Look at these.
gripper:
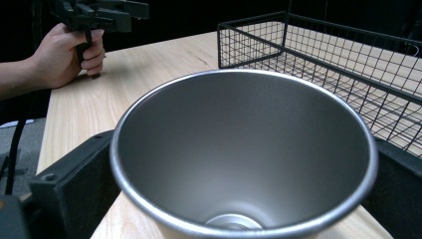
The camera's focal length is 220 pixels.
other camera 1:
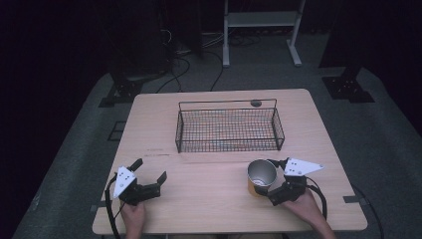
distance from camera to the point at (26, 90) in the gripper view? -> Roughly 336 millimetres from the viewpoint.
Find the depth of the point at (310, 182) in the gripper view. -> Depth: 100 millimetres.
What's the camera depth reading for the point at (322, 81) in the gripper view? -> Estimated at 329 millimetres.
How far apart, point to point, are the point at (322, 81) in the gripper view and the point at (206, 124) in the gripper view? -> Around 280 millimetres, point to point.
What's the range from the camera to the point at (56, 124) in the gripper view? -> Maybe 274 millimetres.
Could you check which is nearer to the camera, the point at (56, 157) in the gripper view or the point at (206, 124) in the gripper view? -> Closer: the point at (206, 124) in the gripper view
